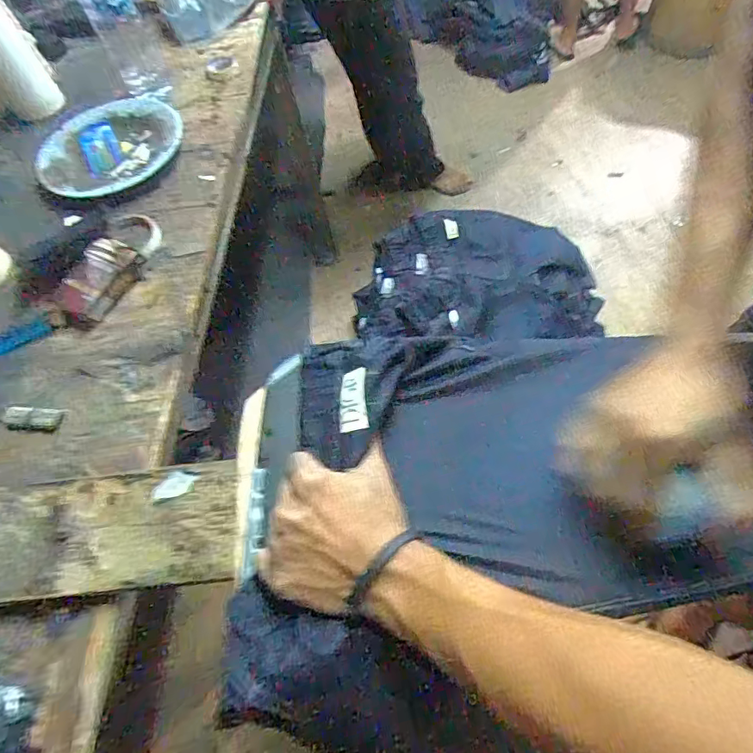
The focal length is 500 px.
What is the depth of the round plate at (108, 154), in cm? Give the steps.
Opposite edges: (35, 175), (183, 126)
Actual span ~ 21.6 cm
Apparent span = sqrt((183 - 35)**2 + (175 - 126)**2) = 156 px
Depth = focal length * actual span / apparent span = 500 * 21.6 / 156 = 69.2 cm
